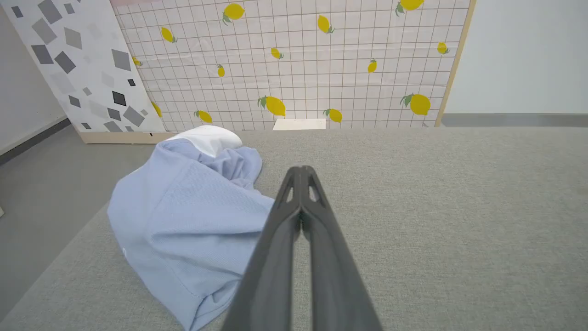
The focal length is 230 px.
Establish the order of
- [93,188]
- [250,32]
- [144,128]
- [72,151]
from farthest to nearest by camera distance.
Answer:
1. [72,151]
2. [144,128]
3. [93,188]
4. [250,32]

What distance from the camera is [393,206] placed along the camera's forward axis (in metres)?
0.271

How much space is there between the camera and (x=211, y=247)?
195 millimetres

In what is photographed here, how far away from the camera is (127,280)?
23.0 centimetres

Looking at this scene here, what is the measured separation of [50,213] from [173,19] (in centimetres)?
92.7

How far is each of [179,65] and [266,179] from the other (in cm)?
82.7

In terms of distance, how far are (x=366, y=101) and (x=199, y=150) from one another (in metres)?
0.788

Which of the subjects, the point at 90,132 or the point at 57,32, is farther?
the point at 90,132

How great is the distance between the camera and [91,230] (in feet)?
0.992

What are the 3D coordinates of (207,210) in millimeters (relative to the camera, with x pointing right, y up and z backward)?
(-78, -49, -204)

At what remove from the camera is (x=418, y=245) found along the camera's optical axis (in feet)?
0.751

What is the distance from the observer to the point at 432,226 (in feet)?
0.803

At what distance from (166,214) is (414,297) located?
23.0 cm

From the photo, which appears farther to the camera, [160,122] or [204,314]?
[160,122]

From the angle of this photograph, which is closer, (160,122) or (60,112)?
(160,122)

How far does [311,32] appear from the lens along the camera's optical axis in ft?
2.586

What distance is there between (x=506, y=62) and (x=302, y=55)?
2.992 feet

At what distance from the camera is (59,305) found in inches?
8.60

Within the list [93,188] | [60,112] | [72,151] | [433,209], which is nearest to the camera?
[433,209]

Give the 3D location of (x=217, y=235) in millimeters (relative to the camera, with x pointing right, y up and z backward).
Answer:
(-69, -71, -203)

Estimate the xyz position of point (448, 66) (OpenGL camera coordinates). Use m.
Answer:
(0.565, 0.330, -0.801)

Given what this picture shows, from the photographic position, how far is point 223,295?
207mm

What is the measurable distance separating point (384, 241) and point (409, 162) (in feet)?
0.505
